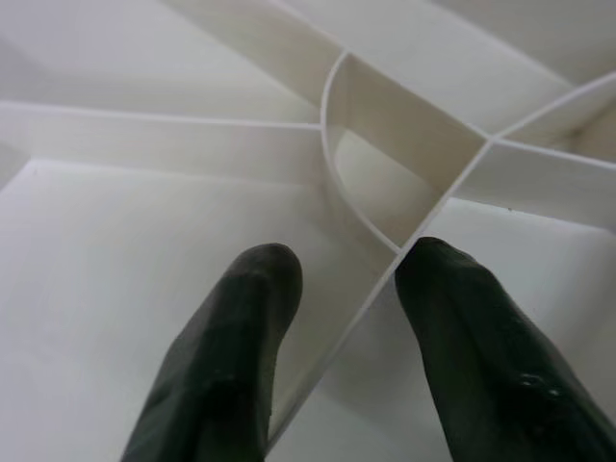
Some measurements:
**depth of the spot at pixel [553, 72]**
141 millimeters

**depth of the spot at pixel [258, 317]**
66 millimeters

**depth of the spot at pixel [161, 228]**
133 millimeters

